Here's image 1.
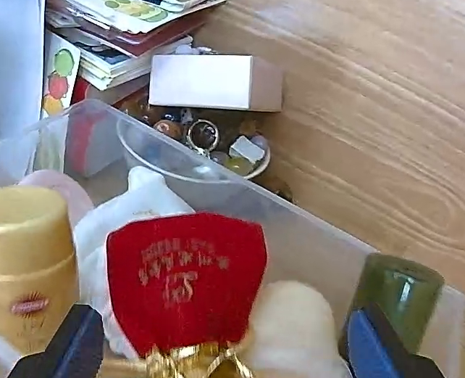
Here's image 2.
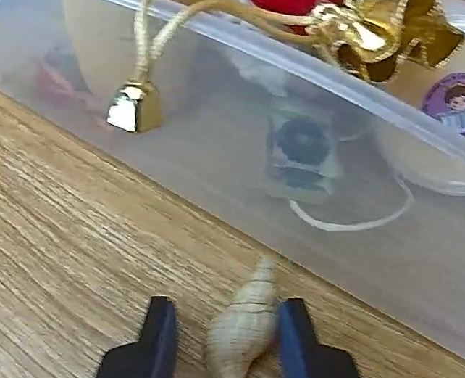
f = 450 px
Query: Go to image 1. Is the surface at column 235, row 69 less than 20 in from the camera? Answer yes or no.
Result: yes
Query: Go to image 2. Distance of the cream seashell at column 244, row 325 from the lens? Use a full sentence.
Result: Relative to the camera, the cream seashell at column 244, row 325 sits at a depth of 4.7 in.
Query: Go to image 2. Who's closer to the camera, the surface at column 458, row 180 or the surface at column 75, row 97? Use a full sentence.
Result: Looking at the surface at column 458, row 180 and the surface at column 75, row 97, what sits nearer the lens is the surface at column 458, row 180.
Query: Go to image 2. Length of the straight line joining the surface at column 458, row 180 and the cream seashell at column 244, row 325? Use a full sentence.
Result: A straight line from the surface at column 458, row 180 to the cream seashell at column 244, row 325 would be 2.7 in long.
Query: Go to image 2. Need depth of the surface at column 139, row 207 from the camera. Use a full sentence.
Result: The distance between the camera and the surface at column 139, row 207 comes out to 5.9 in.
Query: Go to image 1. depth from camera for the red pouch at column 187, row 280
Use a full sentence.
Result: The distance between the camera and the red pouch at column 187, row 280 comes out to 6.7 in.
